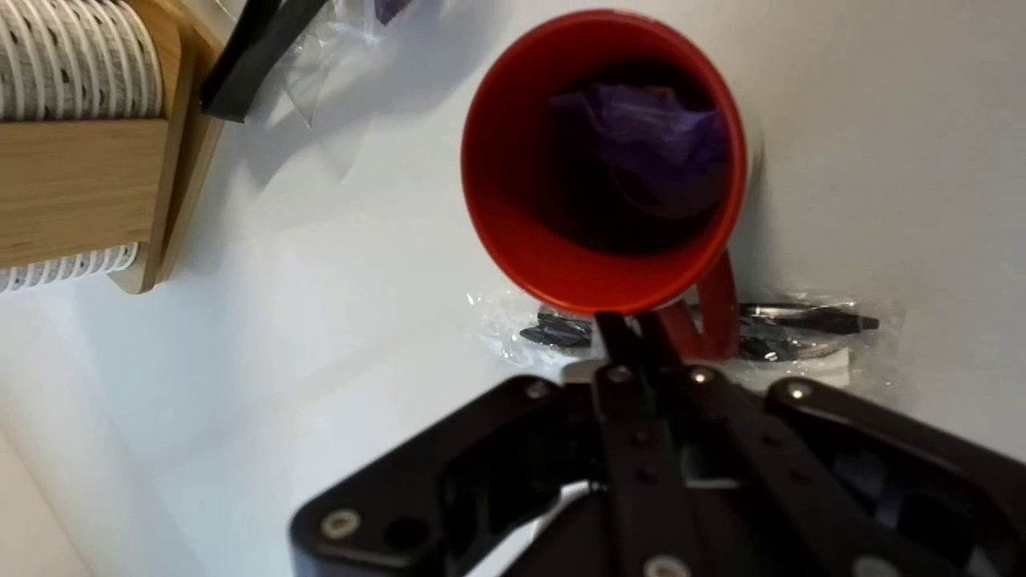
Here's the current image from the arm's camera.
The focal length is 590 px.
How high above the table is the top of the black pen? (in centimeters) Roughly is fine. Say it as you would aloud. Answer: Two centimetres.
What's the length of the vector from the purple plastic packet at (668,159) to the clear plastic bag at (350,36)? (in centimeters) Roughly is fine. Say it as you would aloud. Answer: Twenty centimetres.
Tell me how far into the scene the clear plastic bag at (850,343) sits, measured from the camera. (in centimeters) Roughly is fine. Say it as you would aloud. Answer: Twenty-four centimetres.
